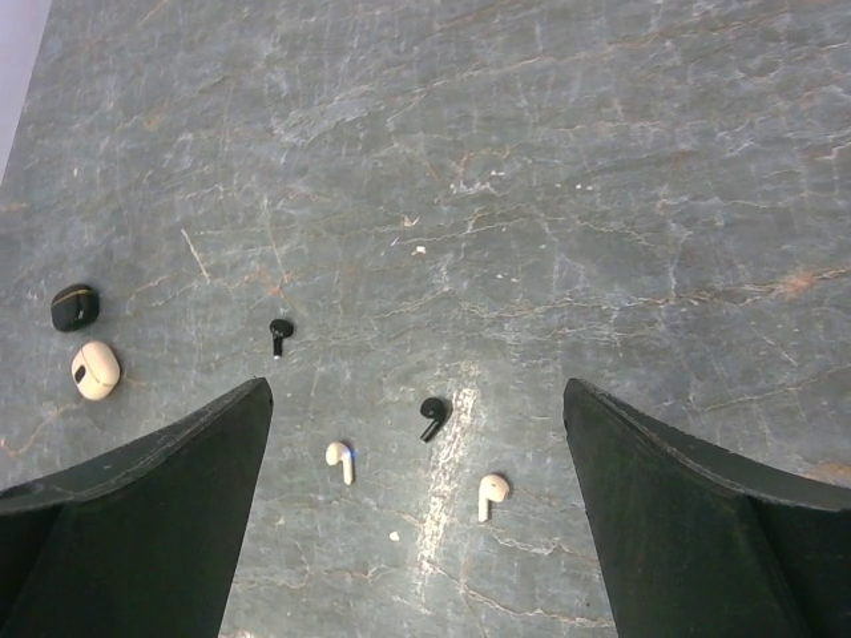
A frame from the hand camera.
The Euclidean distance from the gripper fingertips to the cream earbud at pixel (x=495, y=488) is 8 inches.
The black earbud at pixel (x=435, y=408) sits 8 inches from the gripper's fingertips.
